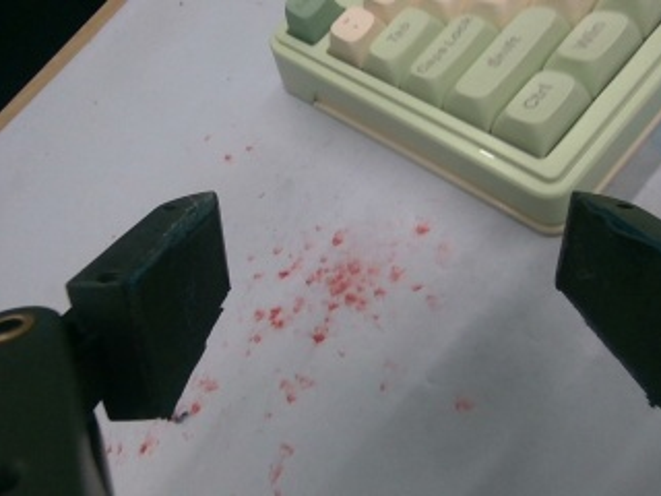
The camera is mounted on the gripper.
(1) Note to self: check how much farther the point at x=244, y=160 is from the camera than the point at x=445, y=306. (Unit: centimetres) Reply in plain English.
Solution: The camera's distance to the point at x=244, y=160 is greater than its distance to the point at x=445, y=306 by 7.5 cm.
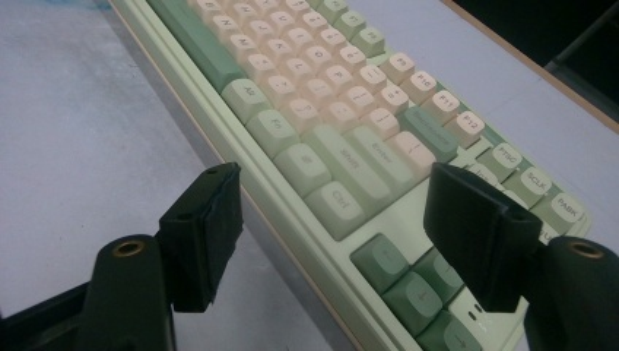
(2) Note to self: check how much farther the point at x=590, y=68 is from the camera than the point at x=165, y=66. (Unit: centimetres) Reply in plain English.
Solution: The camera's distance to the point at x=590, y=68 is greater than its distance to the point at x=165, y=66 by 109.7 cm.
